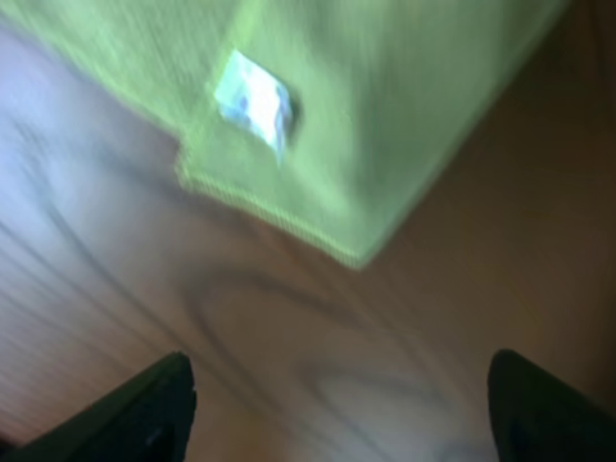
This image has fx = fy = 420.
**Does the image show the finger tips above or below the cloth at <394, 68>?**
below

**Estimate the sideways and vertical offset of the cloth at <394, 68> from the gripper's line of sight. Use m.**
0.027 to the right, then 0.059 up

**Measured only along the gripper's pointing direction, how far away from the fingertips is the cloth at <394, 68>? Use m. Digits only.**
0.135

